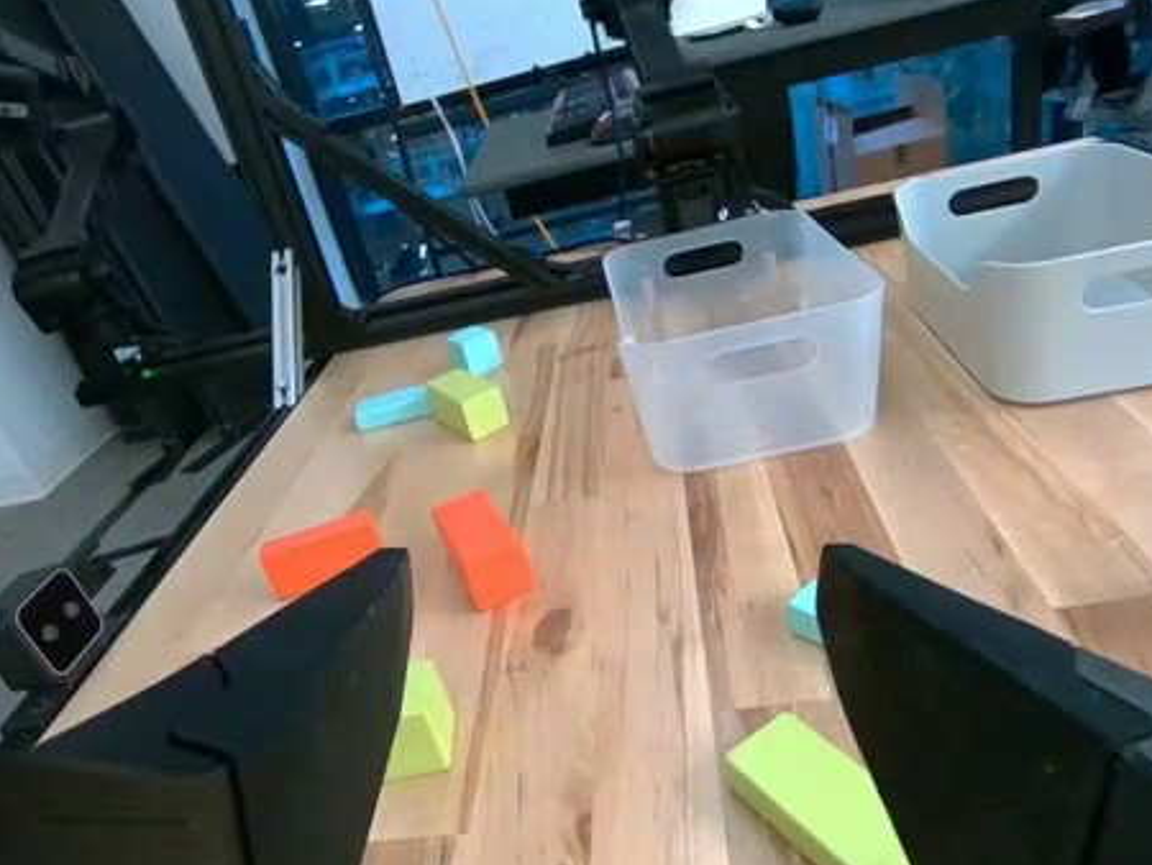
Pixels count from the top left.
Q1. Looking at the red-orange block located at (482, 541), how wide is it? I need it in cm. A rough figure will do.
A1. Approximately 3 cm

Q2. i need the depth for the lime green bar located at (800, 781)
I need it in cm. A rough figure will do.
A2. Approximately 26 cm

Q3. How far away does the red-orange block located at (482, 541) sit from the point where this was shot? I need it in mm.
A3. Approximately 402 mm

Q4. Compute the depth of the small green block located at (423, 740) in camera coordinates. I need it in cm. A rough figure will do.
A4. Approximately 31 cm

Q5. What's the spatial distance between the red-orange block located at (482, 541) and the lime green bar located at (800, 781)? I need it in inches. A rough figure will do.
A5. Approximately 7 in

